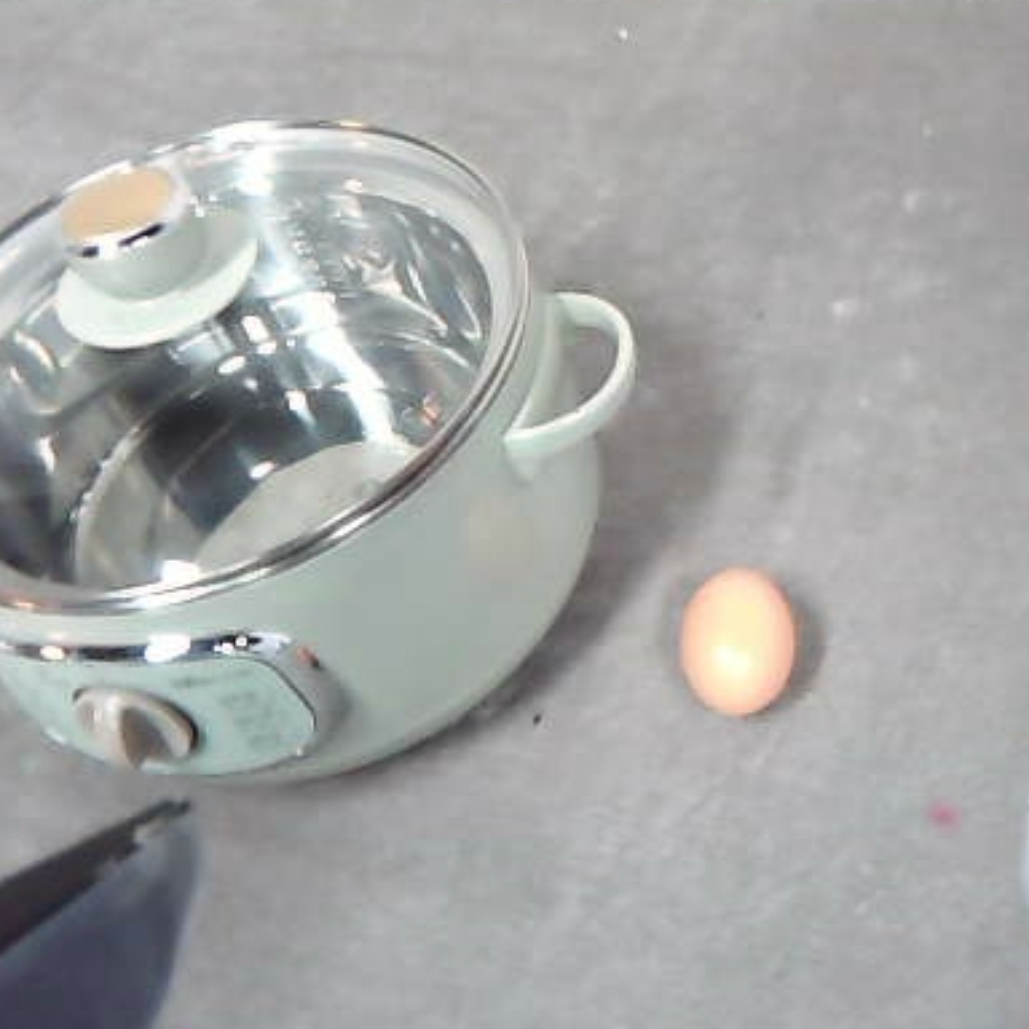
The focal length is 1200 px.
Prompt: Distance of the egg from the lens? (Unit: cm) Digits only.
Response: 43.5

Prompt: To pick up the egg, how wide is it across? (Unit: cm) Digits only.
Response: 4.4

Prompt: Can you estimate how far the egg at column 740, row 641 is from the pot at column 245, row 443? (Unit: cm) Digits only.
Response: 23.7

Prompt: What distance is the pot from the camera at? (Unit: cm) Digits only.
Response: 52.0

